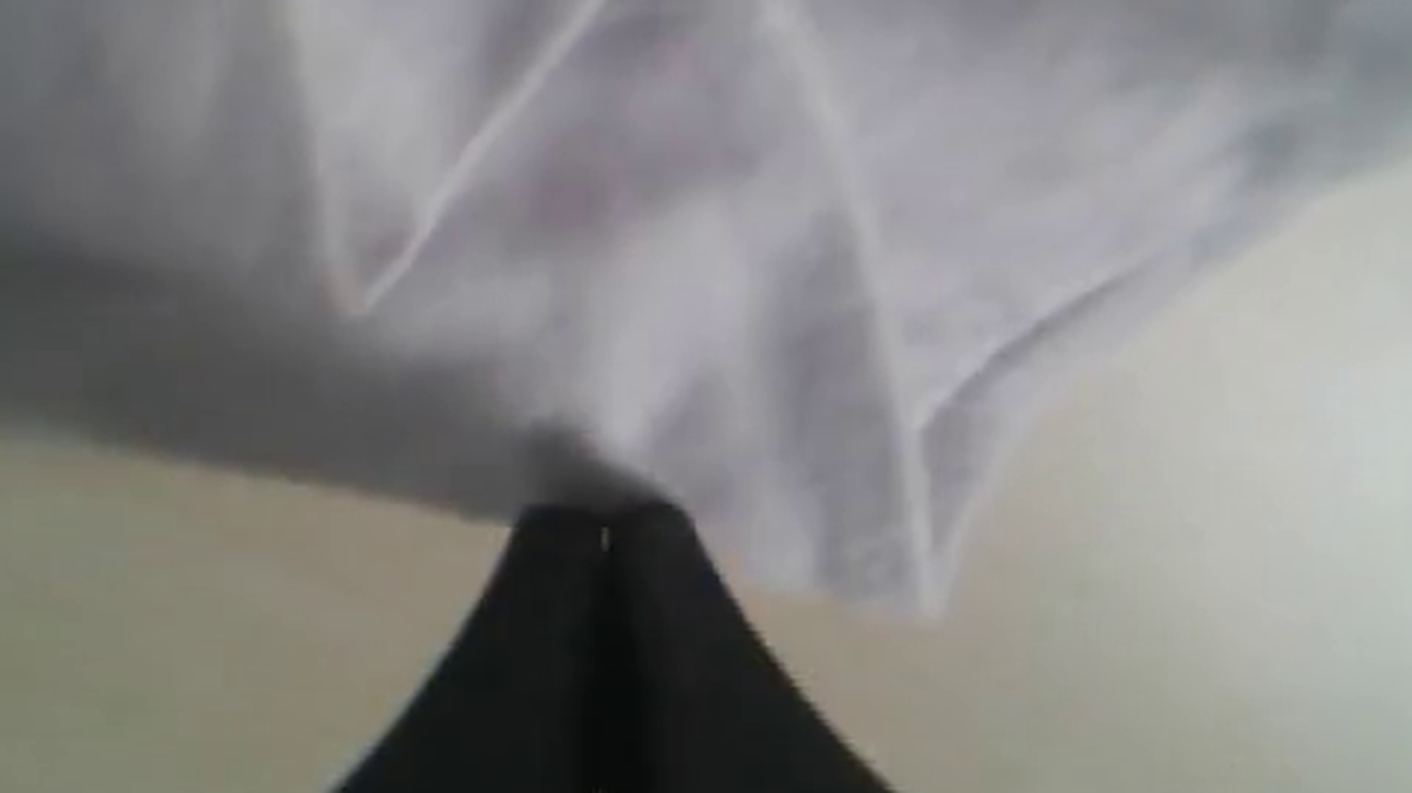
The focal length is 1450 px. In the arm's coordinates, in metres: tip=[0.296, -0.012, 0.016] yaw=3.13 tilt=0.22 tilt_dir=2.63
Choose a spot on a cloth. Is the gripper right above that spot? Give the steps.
Cloth: at (546, 7)
Spot straight below the gripper: (542, 410)
Offset right in the image ≈ 0.000 m
Offset up in the image ≈ 0.043 m
Image right, in the arm's axes = (cos(yaw), sin(yaw)) = (cos(3.13), sin(3.13)) = (-1.000, 0.012)
Image up, in the arm's axes = (-sin(yaw), cos(yaw)) = (-0.012, -1.000)
Move = offset right × image right + offset up × image up = 0.000 × (-1.000, 0.012) + 0.043 × (-0.012, -1.000) = (-0.001, -0.043) m
Goal = tip + move = (0.296, -0.012) + (-0.001, -0.043) = (0.295, -0.055) m
Length of the move = √((-0.001)² + (-0.043)²) = 0.043 m
Lined up (within 0.02 m)? 0.043 ≥ 0.02, so no
